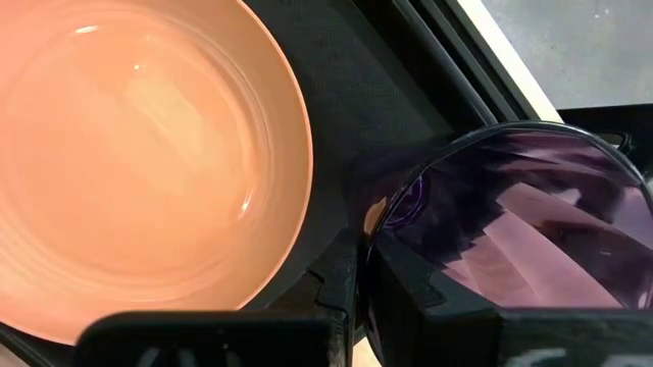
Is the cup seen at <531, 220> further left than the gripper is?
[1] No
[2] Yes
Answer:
1
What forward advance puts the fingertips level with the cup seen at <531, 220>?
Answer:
0.8 cm
